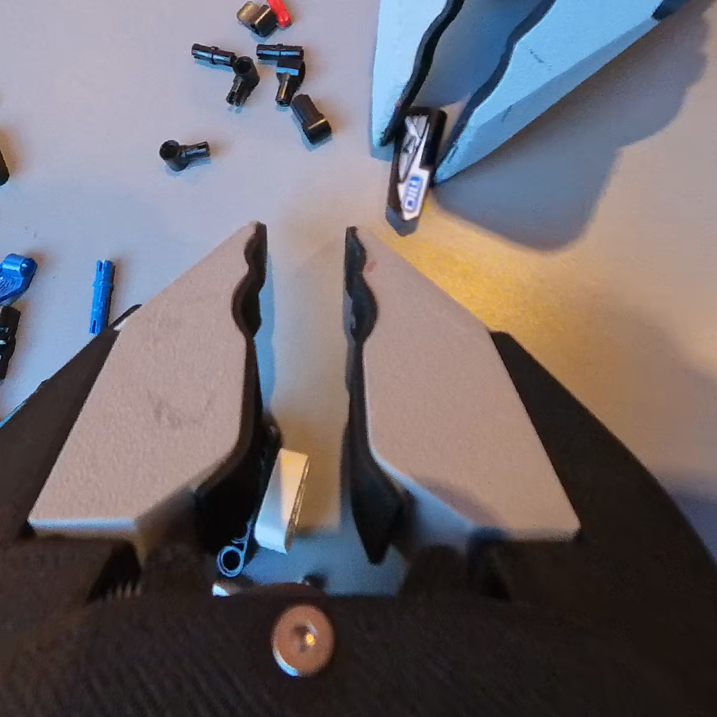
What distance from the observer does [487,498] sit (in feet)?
0.238

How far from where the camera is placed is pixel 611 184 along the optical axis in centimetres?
15.4

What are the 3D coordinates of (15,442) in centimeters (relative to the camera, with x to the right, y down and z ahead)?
(-4.9, 1.1, 7.2)

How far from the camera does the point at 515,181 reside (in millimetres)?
156

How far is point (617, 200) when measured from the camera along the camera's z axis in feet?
0.503

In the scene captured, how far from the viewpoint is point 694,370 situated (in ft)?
0.486

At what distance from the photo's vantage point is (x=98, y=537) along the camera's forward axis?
6.4cm

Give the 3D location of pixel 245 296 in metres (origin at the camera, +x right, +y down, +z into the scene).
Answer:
(-0.023, -0.014, 0.102)

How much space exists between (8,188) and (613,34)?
0.193 meters

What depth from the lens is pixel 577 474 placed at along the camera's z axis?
7.6 centimetres

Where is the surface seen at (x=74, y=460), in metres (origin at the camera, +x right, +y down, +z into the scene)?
(-0.039, 0.013, 0.071)

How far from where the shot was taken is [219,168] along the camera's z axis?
163 millimetres

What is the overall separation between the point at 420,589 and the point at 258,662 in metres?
0.019

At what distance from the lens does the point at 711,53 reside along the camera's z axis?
0.154 m
